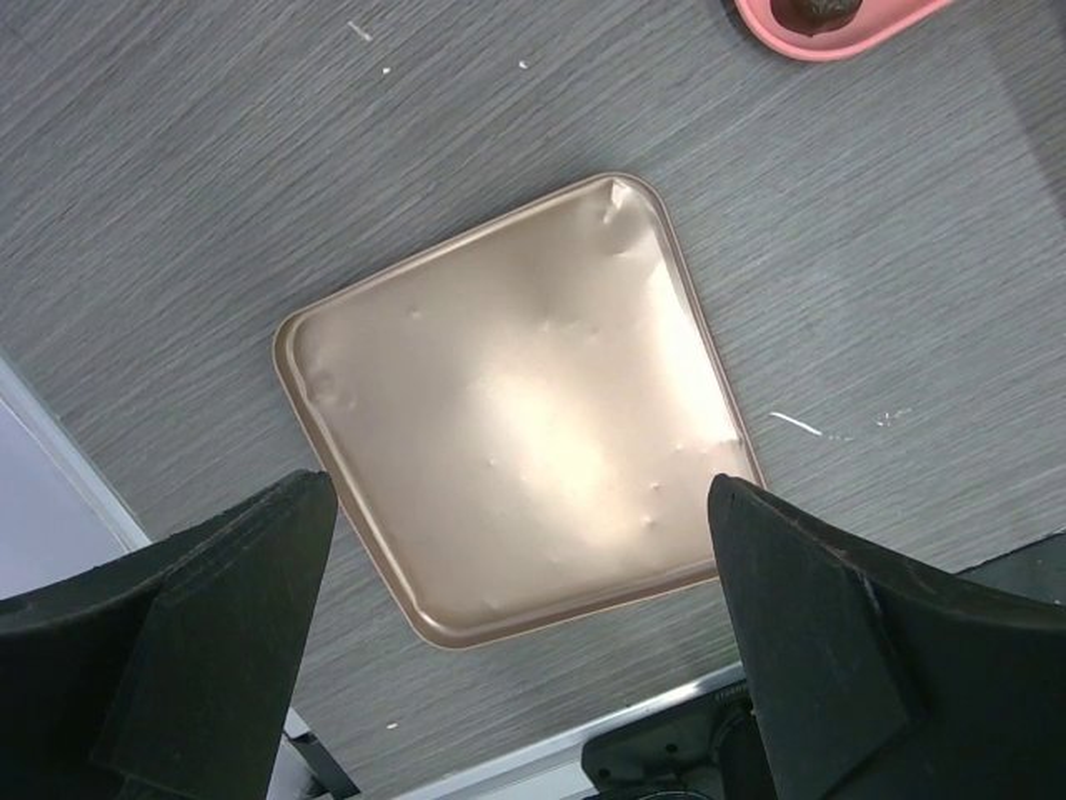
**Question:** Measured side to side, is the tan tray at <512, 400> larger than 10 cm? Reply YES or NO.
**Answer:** YES

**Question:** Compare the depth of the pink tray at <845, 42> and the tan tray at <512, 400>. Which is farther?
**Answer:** tan tray

